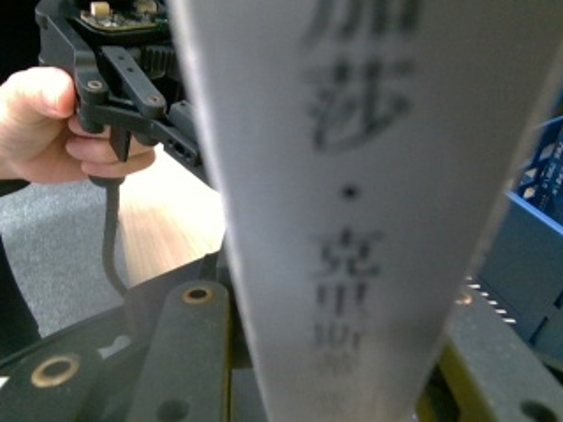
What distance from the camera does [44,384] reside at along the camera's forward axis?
58 mm

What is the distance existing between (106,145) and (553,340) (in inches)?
10.42

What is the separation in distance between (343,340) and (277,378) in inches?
0.62

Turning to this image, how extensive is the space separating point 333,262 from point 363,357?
0.073ft

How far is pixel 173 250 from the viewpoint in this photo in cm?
31.8

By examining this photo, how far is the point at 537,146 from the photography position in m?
0.239

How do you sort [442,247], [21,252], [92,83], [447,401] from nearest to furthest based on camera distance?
[442,247], [447,401], [92,83], [21,252]

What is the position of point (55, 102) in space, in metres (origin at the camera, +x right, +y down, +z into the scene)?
(-0.102, -0.049, 0.167)

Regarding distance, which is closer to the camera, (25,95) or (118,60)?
(118,60)

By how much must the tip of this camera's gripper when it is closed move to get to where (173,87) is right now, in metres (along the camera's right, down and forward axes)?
(-0.067, -0.077, 0.104)

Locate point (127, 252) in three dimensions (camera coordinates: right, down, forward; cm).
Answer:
(-13.2, 3.5, 32.3)

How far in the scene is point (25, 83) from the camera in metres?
0.185

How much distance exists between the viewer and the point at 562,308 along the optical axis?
17.7 cm

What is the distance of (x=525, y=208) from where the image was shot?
0.176 metres

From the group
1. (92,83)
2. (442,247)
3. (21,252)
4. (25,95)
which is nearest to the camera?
(442,247)

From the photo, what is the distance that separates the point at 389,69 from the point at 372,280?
2.7cm

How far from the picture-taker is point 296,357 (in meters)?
0.063

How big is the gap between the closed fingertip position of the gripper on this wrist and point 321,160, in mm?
67

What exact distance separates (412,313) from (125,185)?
0.386m

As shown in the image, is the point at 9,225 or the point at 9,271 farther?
the point at 9,225

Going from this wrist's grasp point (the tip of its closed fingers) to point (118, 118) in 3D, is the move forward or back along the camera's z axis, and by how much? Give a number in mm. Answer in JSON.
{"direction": "forward", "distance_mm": 37}

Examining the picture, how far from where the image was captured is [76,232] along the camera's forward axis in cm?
146.1

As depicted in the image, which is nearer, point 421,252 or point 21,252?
point 421,252

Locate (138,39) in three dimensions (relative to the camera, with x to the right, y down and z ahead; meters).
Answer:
(-0.073, -0.087, 0.190)

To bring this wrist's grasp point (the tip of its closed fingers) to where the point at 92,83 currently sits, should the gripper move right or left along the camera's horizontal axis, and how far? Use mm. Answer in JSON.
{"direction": "left", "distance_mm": 78}

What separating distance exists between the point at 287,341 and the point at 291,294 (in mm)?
11

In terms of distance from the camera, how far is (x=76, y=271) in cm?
131.5
